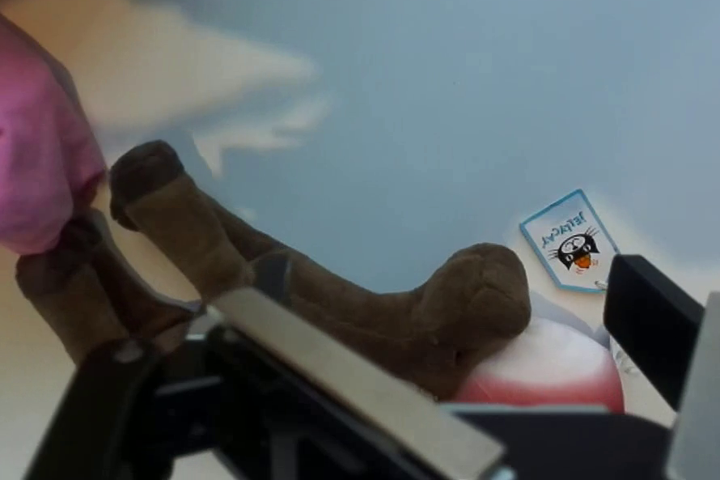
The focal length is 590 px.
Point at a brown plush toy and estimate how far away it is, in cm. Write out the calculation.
Location: (431, 329)
Opposite edges: (111, 212), (515, 336)
Size in the image = sqrt((515 - 111)^2 + (336 - 212)^2) = 423 px
Real size ≈ 19.9 cm
Depth = focal length * real size / size in the image = 590 * 19.9 / 423 = 27.8 cm
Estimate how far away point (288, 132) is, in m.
0.275
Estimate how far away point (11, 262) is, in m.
0.310
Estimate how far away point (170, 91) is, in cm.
27.2
